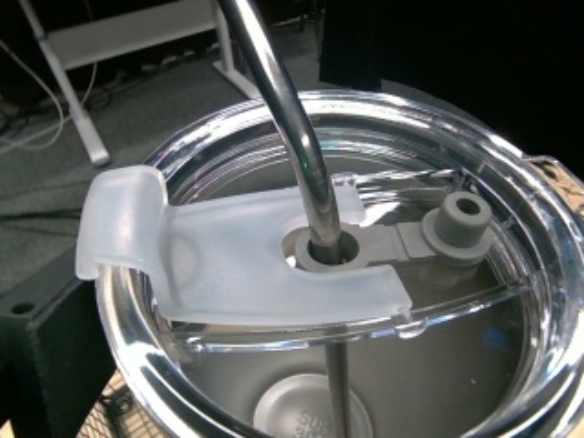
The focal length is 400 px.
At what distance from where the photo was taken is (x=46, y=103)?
1.92 metres

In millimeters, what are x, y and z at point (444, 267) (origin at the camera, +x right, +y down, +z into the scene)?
(33, 11, 86)

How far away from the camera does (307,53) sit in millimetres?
2270

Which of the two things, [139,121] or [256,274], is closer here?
[256,274]

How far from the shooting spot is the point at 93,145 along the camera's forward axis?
1.66m

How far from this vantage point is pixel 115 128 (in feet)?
5.97

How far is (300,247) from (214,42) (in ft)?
8.33

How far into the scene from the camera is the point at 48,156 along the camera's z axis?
1.69 meters

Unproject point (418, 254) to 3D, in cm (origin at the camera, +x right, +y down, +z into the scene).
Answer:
(2.7, 0.8, 8.5)

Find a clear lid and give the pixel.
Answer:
[349,274]

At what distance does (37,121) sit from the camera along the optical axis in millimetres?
1882

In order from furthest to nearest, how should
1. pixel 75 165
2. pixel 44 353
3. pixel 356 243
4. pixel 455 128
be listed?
pixel 75 165 → pixel 455 128 → pixel 356 243 → pixel 44 353

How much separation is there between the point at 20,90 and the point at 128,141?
0.62m

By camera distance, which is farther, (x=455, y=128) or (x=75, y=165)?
(x=75, y=165)

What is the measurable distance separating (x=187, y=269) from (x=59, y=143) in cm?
197.7

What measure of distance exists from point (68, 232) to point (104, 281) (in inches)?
58.87

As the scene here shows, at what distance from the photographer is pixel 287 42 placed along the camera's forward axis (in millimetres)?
2387

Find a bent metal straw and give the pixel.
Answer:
(294, 137)

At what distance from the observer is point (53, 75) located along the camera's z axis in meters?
1.80
